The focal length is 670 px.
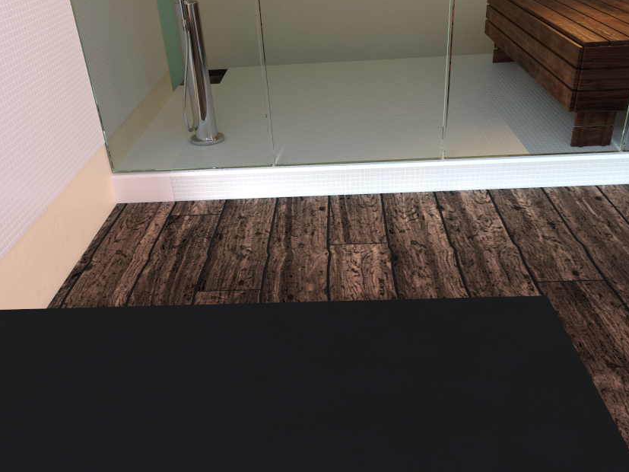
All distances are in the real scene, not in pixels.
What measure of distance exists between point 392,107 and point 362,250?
62 cm

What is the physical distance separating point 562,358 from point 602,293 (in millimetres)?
1666

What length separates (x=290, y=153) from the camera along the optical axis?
2726 mm

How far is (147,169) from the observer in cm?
277

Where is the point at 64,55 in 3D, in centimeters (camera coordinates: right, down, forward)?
(-88, -63, 236)

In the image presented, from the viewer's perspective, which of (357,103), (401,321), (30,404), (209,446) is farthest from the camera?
(357,103)

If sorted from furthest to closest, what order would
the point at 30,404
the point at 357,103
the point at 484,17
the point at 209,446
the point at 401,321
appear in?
the point at 357,103 → the point at 484,17 → the point at 401,321 → the point at 30,404 → the point at 209,446

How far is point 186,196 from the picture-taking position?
2.80 meters

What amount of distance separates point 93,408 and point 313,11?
86.4 inches

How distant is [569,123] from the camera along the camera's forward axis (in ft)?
8.68

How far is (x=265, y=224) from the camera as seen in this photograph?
2.57m

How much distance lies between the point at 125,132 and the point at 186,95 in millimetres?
302

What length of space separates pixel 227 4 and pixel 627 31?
56.4 inches

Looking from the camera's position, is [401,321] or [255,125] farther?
[255,125]

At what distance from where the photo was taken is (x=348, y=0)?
2.44 meters

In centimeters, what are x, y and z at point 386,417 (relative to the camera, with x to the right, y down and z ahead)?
(5, 12, 46)

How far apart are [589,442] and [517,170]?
2.41 metres

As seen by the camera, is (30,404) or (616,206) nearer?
(30,404)

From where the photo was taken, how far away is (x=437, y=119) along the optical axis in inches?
104

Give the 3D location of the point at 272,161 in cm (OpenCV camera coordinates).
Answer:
(-17, -31, 282)

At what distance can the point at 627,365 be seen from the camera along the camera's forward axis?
1.73 meters

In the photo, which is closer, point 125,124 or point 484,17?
point 484,17

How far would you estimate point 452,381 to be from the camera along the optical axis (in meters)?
0.49
